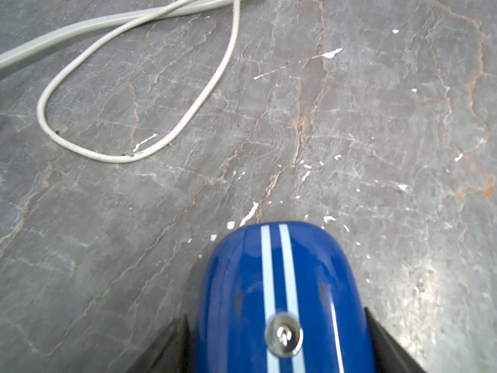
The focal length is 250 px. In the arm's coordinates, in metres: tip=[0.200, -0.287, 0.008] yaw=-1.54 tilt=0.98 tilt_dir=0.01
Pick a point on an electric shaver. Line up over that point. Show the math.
Electric shaver: at (281, 292)
Where the gripper would land: (273, 329)
Error right in the picture ≈ 0.001 m
Error up in the picture ≈ 0.008 m
Picture right, in the arm's axes = (cos(yaw), sin(yaw)) = (cos(-1.54), sin(-1.54)) = (0.031, -1.000)
Picture up, in the arm's axes = (-sin(yaw), cos(yaw)) = (1.000, 0.031)
Move = error right * picture right + error up * picture up = 0.001 * (0.031, -1.000) + 0.008 * (1.000, 0.031) = (0.008, -0.001) m
Goal = tip + move = (0.200, -0.287) + (0.008, -0.001) = (0.208, -0.288) m
Distance to move = sqrt(0.008^2 + (-0.001)^2) = 0.008 m
Lined up before the move (within 0.02 m)? 0.008 < 0.02, so yes
